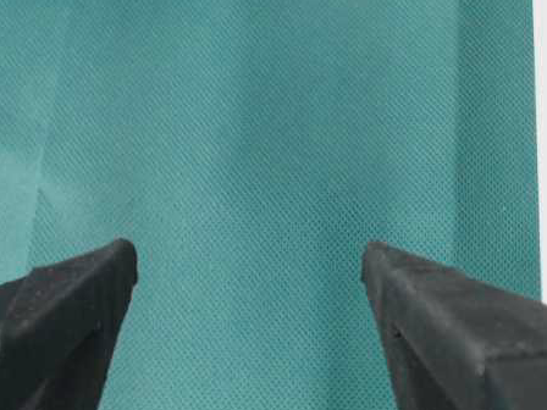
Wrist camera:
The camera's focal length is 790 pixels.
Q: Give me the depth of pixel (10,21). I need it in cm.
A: Pixel (10,21) sits about 25.5 cm away.
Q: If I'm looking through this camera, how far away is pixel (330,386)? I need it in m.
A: Depth: 0.221 m.
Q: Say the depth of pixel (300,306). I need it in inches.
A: Depth: 9.0 in.
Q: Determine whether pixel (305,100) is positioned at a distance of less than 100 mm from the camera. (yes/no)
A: no
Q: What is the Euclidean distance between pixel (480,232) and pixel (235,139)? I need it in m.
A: Looks like 0.078 m.
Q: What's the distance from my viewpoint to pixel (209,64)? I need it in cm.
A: 25.1 cm.
